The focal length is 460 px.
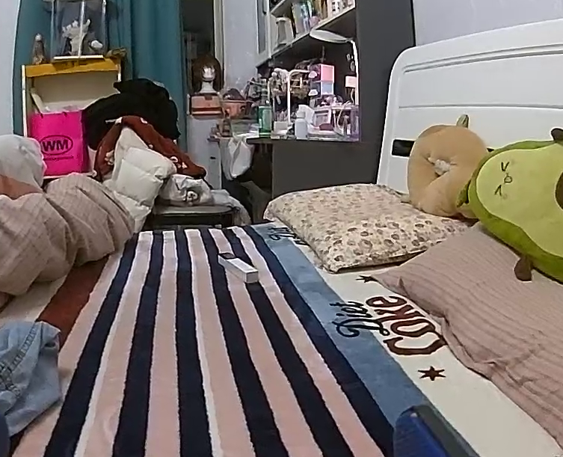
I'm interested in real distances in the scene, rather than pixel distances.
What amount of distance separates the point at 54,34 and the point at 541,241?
288.5cm

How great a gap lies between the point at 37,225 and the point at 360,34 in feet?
4.38

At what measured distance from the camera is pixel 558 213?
69.2 cm

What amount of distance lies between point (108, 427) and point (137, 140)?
1772mm

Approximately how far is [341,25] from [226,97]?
135.0 centimetres

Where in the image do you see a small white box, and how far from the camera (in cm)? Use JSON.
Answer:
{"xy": [240, 266], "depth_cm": 98.6}

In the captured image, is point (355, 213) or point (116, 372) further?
point (355, 213)

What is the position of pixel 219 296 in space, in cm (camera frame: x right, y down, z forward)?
(-11.7, 12.9, 86.2)

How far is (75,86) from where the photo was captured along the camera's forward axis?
2620mm

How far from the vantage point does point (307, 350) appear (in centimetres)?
65.0

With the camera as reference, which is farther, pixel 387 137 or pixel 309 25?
pixel 309 25

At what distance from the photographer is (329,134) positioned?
5.646ft

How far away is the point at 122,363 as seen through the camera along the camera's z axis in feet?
1.91

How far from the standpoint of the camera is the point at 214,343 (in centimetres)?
66.0

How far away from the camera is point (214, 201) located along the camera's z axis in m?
2.15

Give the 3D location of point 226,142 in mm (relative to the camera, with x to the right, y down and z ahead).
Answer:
(-275, -442, 2315)

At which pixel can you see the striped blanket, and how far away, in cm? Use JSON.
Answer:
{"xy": [205, 444], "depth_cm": 42.0}

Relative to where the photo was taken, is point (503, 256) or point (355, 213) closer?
point (503, 256)

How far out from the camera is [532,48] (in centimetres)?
94.1
